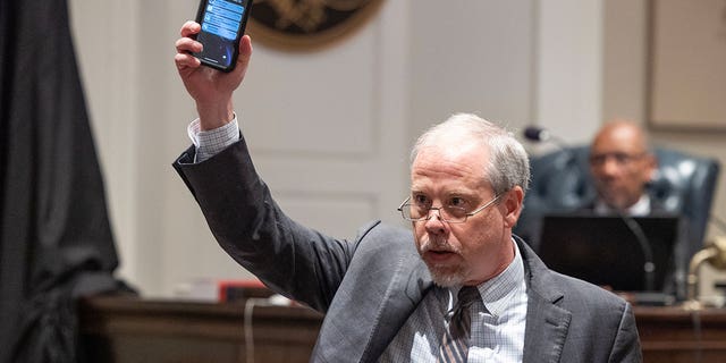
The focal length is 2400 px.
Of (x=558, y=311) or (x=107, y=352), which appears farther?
(x=107, y=352)

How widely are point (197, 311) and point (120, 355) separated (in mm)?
582

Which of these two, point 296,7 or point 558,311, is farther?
point 296,7

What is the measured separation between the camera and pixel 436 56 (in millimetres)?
11420

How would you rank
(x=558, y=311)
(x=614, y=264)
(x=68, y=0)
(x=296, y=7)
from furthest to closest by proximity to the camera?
(x=296, y=7) → (x=68, y=0) → (x=614, y=264) → (x=558, y=311)

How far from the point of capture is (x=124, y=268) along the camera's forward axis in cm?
1051

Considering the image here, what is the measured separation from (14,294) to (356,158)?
12.5 ft

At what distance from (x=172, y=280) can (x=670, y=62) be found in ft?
9.34

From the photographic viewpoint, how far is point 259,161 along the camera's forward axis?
430 inches

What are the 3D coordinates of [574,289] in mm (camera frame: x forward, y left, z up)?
(4600, -405, -208)

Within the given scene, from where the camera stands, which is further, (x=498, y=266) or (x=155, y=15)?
(x=155, y=15)

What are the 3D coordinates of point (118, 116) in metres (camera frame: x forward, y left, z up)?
(10.38, 1.06, 0.28)

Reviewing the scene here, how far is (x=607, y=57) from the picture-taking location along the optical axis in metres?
11.9

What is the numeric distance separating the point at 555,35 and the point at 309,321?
501 centimetres

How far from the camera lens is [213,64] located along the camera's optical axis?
13.6 feet

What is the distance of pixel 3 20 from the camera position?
7.91 meters

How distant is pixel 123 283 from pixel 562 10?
380 centimetres

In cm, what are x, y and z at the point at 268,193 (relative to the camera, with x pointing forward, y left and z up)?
(453, 18, -2)

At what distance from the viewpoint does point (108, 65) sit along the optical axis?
10201 mm

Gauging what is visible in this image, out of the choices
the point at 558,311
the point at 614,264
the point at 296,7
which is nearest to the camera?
the point at 558,311

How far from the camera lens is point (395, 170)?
11.3 metres

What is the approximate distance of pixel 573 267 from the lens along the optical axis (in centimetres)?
760

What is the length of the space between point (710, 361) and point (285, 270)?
257 centimetres
